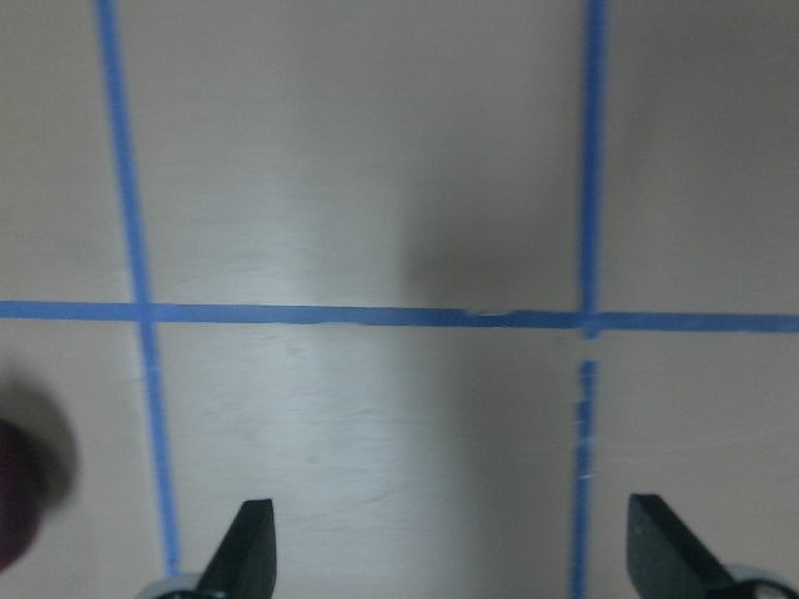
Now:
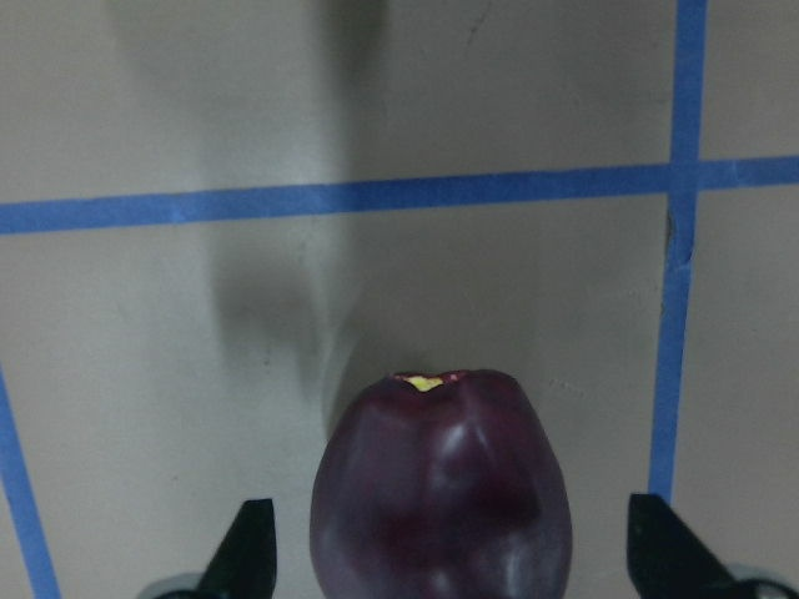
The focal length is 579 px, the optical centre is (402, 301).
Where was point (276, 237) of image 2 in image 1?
[90, 328]
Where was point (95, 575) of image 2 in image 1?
out of view
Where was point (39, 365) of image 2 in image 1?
out of view
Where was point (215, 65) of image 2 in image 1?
[54, 235]
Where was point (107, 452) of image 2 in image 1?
out of view
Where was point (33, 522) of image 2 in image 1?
out of view
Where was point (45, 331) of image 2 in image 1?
out of view
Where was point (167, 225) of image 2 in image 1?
[30, 318]
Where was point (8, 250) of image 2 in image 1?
out of view
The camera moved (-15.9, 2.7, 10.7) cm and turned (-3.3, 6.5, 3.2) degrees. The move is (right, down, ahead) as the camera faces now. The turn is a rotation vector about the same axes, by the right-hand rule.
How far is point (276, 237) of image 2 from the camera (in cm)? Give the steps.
Match in image 1: (90, 328)
Lens distortion: small
Corrected for the turn = (90, 328) rotated by (3.3, -6.5, -3.2) degrees = (1, 316)
Parallax in x = 1 - 276 = -275 px
Pixels from centre = 1 - 402 = -401 px
Depth = (focal length · move right - pixels from centre · move ahead) / parallax = (579 · (-15.9) - (-401) · 10.7) / (-275) = (-9206.1 - (-4290.7)) / (-275) = -4915.4 / (-275) = 17.9 cm
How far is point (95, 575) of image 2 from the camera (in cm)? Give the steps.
Match in image 1: out of view, so can't triangulate
Depth by eye ≈ 20.8 cm
